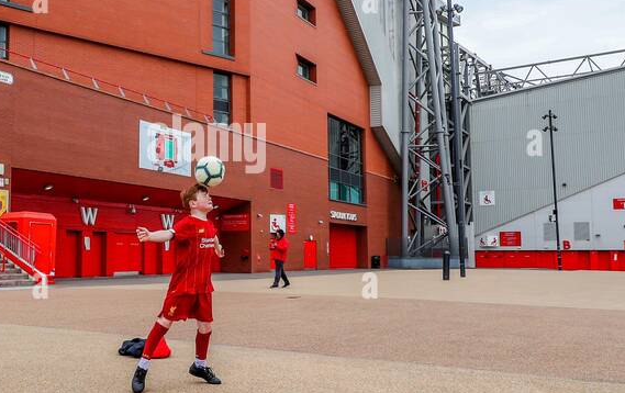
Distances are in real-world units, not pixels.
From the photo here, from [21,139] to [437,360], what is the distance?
58.3 ft

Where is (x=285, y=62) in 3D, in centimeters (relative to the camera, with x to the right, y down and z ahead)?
(-150, -682, 3553)

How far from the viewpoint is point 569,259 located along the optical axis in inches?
1777

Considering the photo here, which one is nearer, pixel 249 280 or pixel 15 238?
pixel 15 238

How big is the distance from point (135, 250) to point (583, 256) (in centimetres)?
2848

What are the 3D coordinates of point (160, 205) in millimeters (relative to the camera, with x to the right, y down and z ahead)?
(-6468, 398, 28944)

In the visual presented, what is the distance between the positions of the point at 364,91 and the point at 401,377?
133 feet

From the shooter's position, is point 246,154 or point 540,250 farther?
point 540,250

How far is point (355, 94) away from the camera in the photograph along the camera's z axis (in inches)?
1738

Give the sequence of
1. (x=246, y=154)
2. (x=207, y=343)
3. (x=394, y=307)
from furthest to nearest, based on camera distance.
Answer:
(x=246, y=154), (x=394, y=307), (x=207, y=343)

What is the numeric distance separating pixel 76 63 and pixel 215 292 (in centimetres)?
1258

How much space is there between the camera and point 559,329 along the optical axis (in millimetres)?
9914

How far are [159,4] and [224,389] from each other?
2570 centimetres

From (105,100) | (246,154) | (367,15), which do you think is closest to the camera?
(105,100)

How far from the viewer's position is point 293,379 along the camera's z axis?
5736mm

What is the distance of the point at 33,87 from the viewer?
21.6m

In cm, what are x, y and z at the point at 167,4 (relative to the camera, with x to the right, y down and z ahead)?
(-615, -809, 2881)

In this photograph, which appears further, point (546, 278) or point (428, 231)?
point (428, 231)

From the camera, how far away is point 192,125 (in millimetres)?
28962

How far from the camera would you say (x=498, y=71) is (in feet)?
172

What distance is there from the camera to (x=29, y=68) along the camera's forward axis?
70.8 ft

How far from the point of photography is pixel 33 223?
19518 millimetres

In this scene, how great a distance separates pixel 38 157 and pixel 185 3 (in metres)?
11.2
